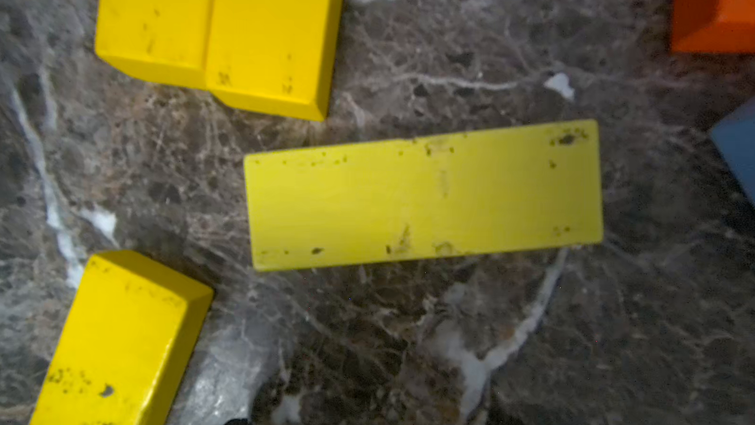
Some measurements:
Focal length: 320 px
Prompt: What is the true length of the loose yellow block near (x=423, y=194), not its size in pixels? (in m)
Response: 0.089

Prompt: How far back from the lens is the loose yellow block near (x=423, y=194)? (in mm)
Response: 81

